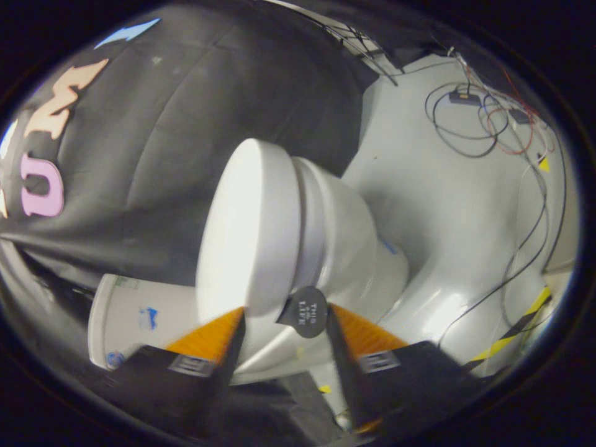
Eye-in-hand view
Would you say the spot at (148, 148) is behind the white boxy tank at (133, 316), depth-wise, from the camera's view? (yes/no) Yes.
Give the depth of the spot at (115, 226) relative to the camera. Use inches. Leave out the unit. 20.2
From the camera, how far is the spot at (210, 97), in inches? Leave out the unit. 16.9
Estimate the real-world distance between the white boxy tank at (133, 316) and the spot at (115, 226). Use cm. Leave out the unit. 43.2
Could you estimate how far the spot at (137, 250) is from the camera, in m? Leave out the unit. 0.601
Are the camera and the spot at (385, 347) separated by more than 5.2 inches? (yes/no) No.
